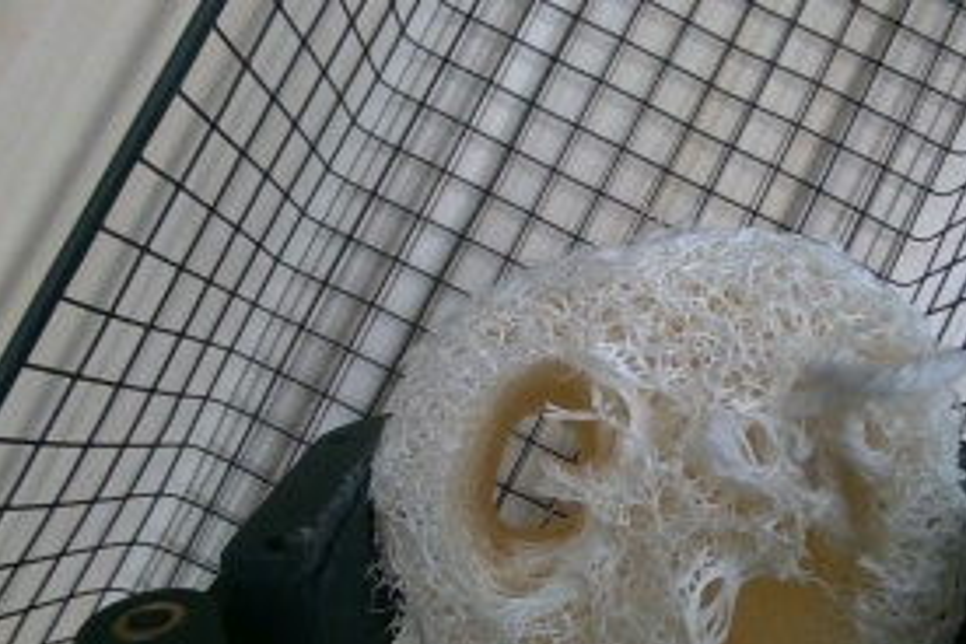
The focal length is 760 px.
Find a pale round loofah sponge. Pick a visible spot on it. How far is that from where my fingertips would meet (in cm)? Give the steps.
Where the fingertips would meet: pixel (632, 470), depth ~ 11.4 cm
Pale round loofah sponge: pixel (687, 638), depth ~ 7.3 cm
Forward = object depth - fingertip depth = 7.3 - 11.4 = -4.1 cm
Right of the fingertips ~ 0.2 cm
Down from the fingertips ~ 1.3 cm
Distance = sqrt(forward**2 + right**2 + down**2) = sqrt((-4.1)**2 + 0.2**2 + 1.3**2) = 4.3 cm
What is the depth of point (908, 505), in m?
0.072
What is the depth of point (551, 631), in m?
0.074
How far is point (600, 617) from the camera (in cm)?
7.3
